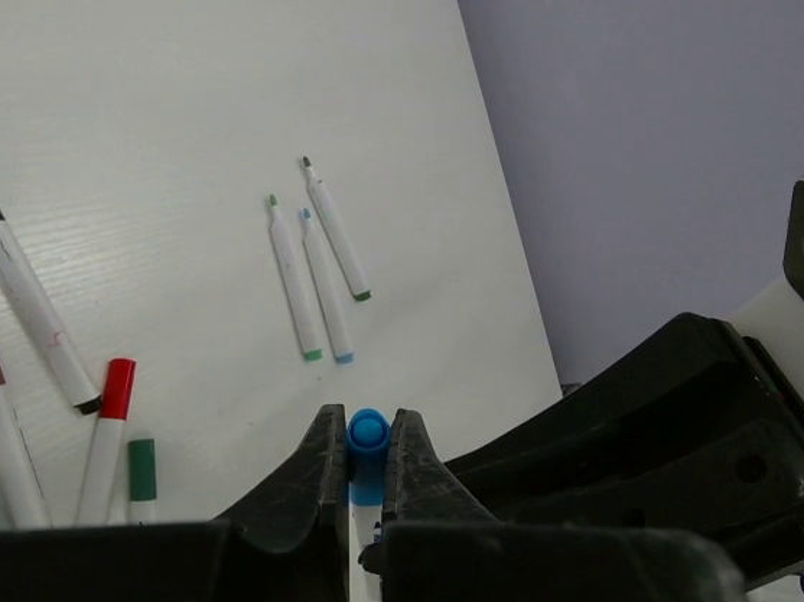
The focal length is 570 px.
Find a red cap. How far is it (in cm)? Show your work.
Pixel: (120, 378)
Opposite edges: (112, 418), (123, 358)
Span in the image = √((123 − 112)² + (418 − 358)²) = 61 px
Actual span ≈ 2.9 cm
Distance from the camera = focal length × actual span / span in the image = 570 × 2.9 / 61 = 27.1 cm
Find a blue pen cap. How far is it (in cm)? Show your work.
Pixel: (367, 432)
Opposite edges: (361, 506), (370, 409)
Span in the image = √((370 − 361)² + (506 − 409)²) = 97 px
Actual span ≈ 2.2 cm
Distance from the camera = focal length × actual span / span in the image = 570 × 2.2 / 97 = 12.9 cm
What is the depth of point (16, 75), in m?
0.257
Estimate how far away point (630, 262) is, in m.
0.681
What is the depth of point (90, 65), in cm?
28.4
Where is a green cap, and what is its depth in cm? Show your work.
Pixel: (142, 469)
Opposite edges: (142, 439), (142, 500)
Span in the image = 500 − 439 = 61 px
Actual span ≈ 3.0 cm
Distance from the camera = focal length × actual span / span in the image = 570 × 3.0 / 61 = 28.0 cm
